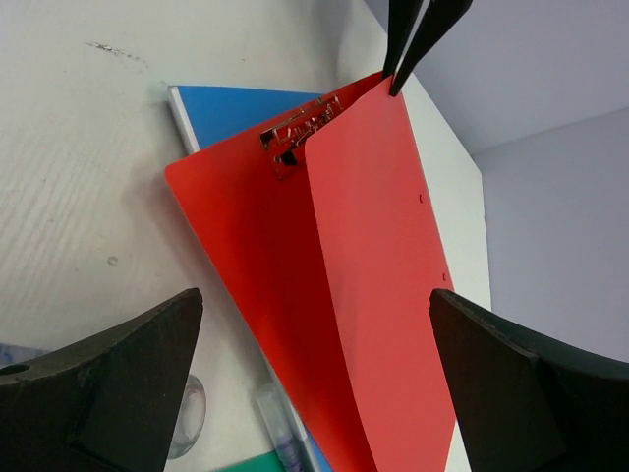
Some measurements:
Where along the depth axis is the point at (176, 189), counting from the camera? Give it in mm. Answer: 168 millimetres.
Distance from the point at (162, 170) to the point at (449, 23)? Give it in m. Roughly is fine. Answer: 0.20 metres.
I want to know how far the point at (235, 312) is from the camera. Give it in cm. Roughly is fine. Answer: 20 centimetres.
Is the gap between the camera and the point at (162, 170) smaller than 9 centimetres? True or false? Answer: False.
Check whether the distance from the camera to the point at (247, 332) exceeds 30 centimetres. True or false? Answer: False.
